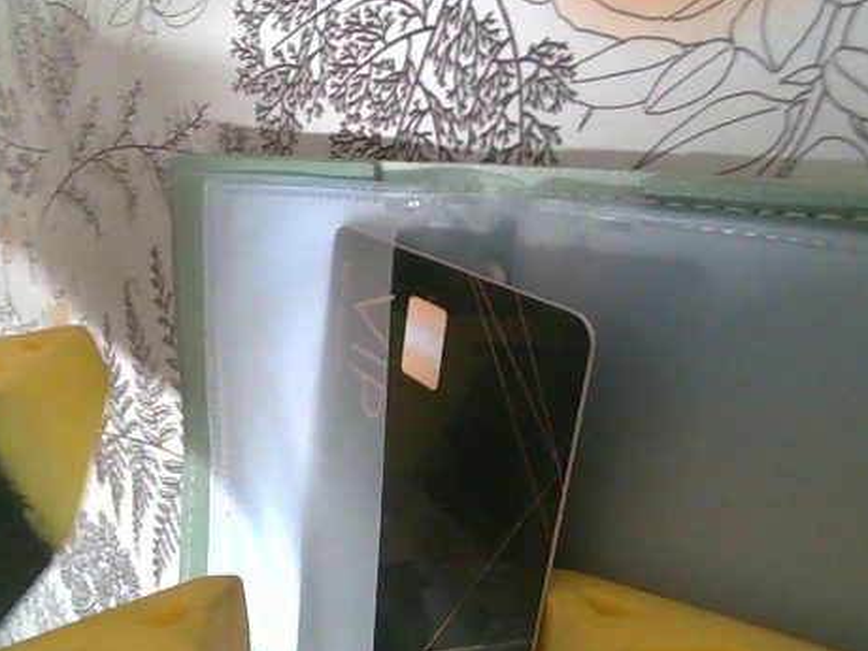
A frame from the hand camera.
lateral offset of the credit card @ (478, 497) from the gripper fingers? right by 11 millimetres
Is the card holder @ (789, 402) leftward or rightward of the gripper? right
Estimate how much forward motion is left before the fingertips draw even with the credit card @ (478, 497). 5 millimetres
